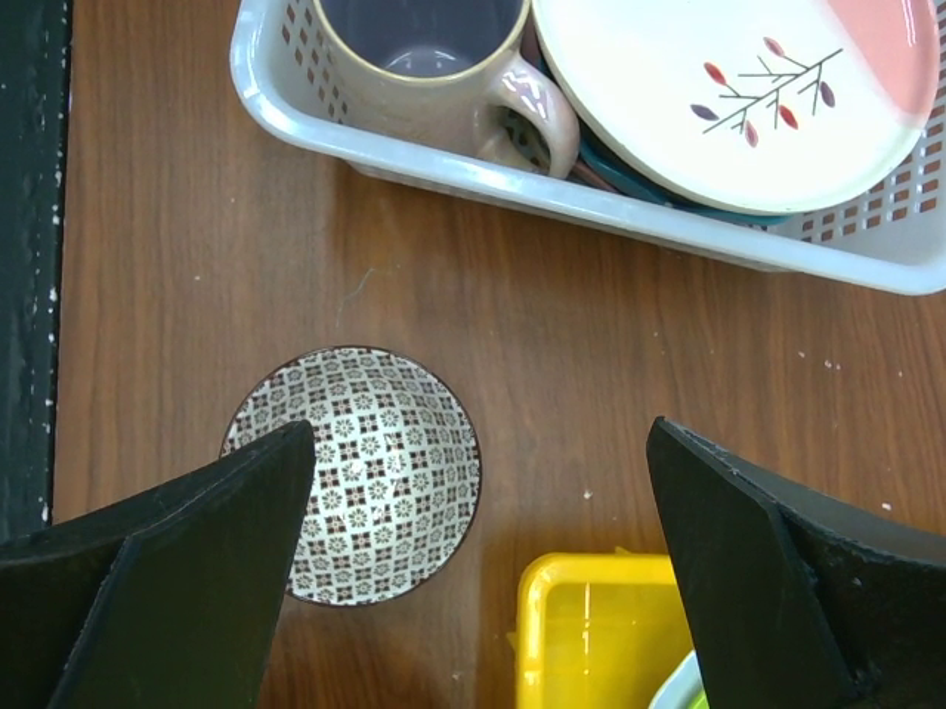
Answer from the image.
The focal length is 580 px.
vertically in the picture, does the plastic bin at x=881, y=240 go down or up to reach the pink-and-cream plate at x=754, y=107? up
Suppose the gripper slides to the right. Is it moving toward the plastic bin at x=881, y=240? yes
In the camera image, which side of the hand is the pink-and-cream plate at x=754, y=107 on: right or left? right
